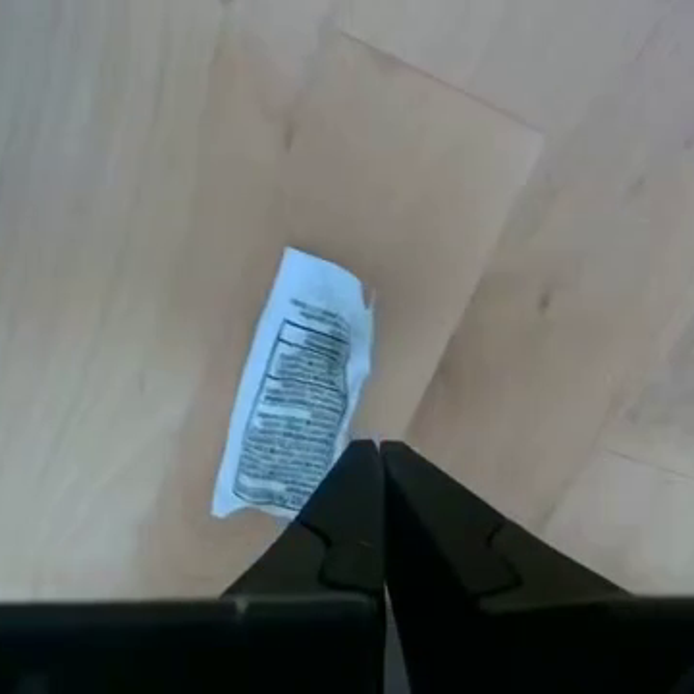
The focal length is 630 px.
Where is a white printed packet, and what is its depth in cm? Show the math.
Pixel: (307, 363)
Endpoints: (241, 378), (353, 411)
Apparent size = sqrt((353 - 241)^2 + (411 - 378)^2) = 117 px
Physical size ≈ 2.5 cm
Distance from the camera = focal length * physical size / apparent size = 630 * 2.5 / 117 = 13.5 cm
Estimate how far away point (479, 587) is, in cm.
6.0
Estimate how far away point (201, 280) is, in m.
0.118
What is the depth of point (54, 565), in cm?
13.8
